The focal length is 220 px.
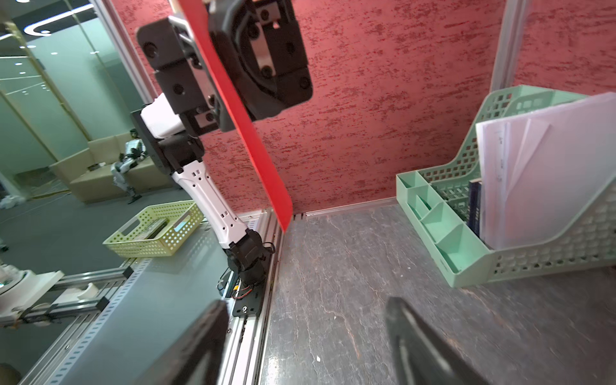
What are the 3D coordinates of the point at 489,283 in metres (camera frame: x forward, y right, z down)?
(0.453, 0.390, 0.186)

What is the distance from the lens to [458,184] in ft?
2.051

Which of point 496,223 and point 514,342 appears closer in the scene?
point 514,342

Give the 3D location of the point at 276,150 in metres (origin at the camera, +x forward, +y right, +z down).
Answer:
(0.744, -0.095, -0.124)

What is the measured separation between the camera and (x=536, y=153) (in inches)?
14.95

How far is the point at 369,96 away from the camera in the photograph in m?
0.657

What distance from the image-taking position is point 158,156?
1.382 feet

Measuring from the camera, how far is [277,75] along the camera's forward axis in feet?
0.497

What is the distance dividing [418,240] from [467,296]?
0.532 ft

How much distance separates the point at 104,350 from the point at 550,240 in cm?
99.5

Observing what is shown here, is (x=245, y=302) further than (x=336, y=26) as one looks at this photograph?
No

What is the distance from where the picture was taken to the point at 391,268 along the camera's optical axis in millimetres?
534

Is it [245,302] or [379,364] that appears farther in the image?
[245,302]

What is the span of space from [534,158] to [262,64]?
1.643 ft

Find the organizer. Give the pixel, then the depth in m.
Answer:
(466, 253), 0.486 m

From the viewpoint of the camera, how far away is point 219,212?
0.486 metres

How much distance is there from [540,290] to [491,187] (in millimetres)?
214

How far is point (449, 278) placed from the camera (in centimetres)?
46.7
